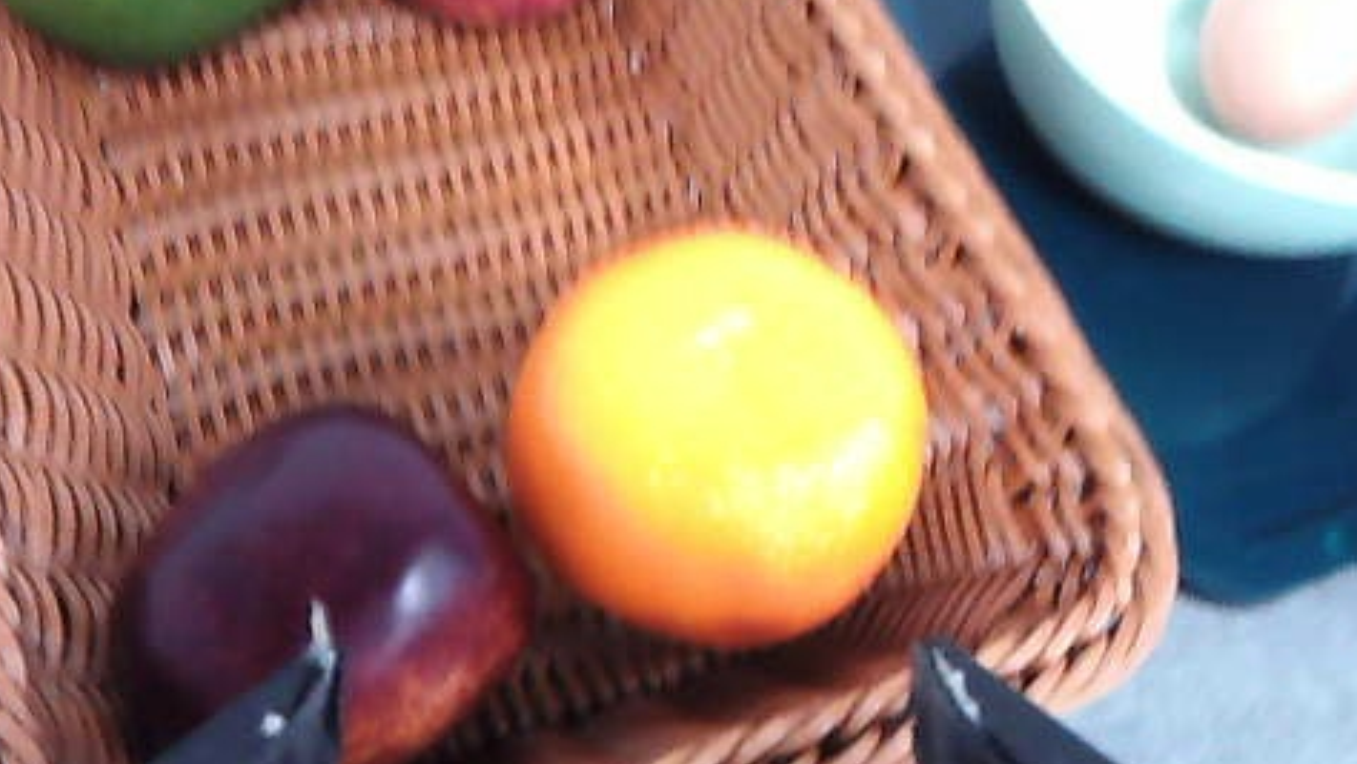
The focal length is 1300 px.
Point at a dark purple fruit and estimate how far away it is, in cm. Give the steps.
Pixel: (333, 507)
Opposite edges: (176, 739), (455, 480)
Apparent span = √((455 − 176)² + (739 − 480)²) = 381 px
Real span ≈ 5.7 cm
Distance from the camera = focal length × real span / apparent span = 1300 × 5.7 / 381 = 19.4 cm
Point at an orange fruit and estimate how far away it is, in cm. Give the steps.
Pixel: (714, 413)
Opposite edges: (531, 343), (902, 529)
Apparent span = √((902 − 531)² + (529 − 343)²) = 415 px
Real span ≈ 7.4 cm
Distance from the camera = focal length × real span / apparent span = 1300 × 7.4 / 415 = 23.2 cm
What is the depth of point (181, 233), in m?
0.29
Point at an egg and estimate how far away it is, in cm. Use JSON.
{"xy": [1301, 27], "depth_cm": 32.1}
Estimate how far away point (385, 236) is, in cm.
29.8
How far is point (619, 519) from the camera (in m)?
0.22
